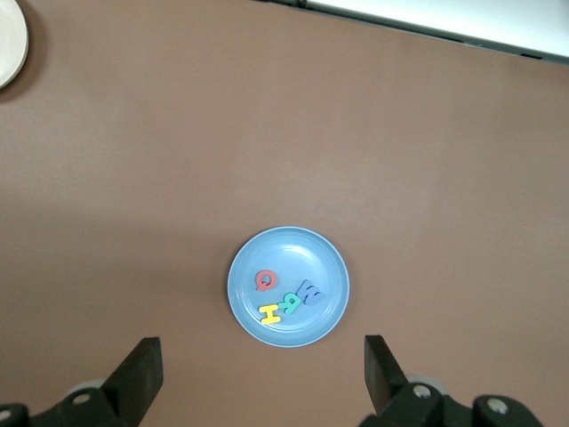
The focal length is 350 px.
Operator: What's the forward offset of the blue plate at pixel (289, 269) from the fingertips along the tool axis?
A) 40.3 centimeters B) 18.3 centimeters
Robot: A
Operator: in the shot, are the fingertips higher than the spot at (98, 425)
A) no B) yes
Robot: B
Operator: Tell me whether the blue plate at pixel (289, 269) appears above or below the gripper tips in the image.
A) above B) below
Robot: A
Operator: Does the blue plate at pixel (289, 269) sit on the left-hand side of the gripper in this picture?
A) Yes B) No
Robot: B
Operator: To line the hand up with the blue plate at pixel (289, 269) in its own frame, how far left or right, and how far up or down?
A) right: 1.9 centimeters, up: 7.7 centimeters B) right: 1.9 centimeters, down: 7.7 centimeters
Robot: B
